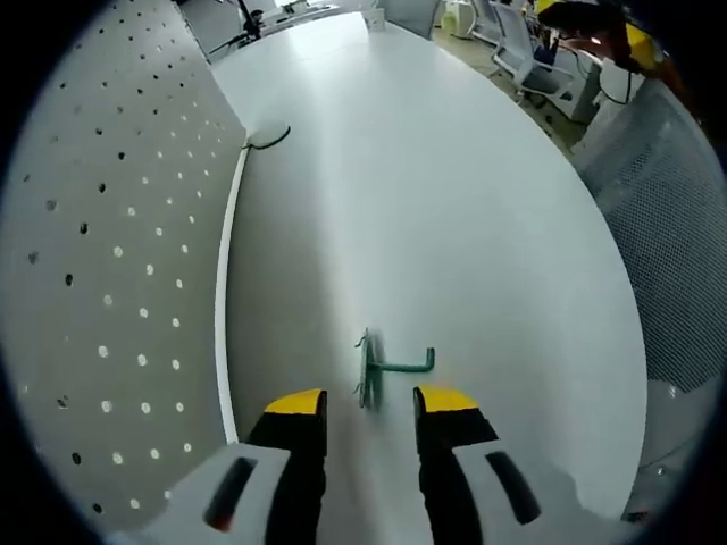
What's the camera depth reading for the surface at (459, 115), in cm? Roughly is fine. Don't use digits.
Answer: Twenty-one centimetres.
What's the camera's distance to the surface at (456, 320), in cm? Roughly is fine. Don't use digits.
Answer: Fourteen centimetres.
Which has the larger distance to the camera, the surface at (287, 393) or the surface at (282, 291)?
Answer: The surface at (282, 291).
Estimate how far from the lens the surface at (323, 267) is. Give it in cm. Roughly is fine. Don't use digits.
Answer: Sixteen centimetres.
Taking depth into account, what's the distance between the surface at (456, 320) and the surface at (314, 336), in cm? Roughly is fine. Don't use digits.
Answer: Nine centimetres.
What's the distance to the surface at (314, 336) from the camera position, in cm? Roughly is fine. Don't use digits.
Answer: Fifteen centimetres.
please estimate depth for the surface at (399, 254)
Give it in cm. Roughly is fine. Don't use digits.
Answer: Sixteen centimetres.
